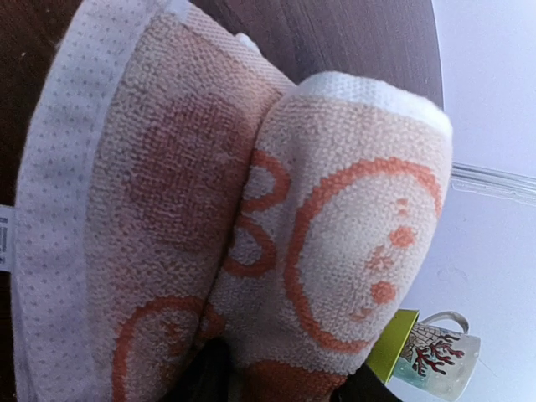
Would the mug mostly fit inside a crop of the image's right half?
yes
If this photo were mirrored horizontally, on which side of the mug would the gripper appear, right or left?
right
